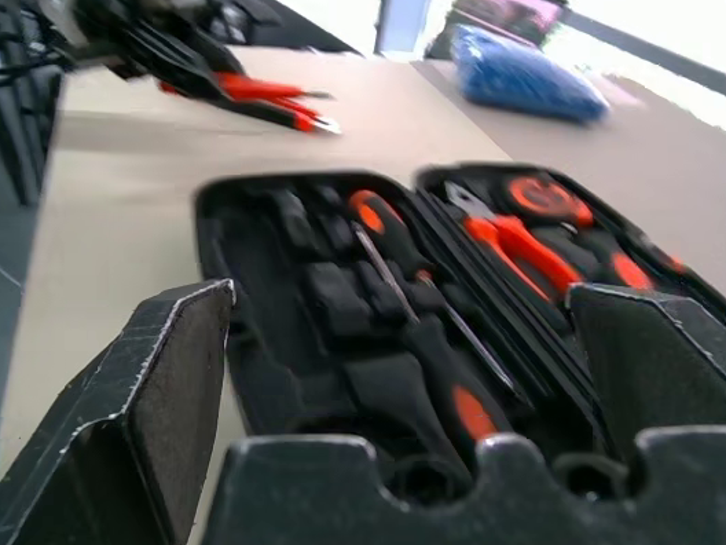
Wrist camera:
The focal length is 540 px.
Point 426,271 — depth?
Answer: Roughly 31 centimeters from the viewpoint.
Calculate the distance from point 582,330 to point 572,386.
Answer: The distance is about 16 centimeters.
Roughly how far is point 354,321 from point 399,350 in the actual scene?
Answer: roughly 3 centimeters
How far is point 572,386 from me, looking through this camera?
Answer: Looks like 25 centimeters.
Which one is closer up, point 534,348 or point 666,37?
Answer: Point 534,348 is in front.
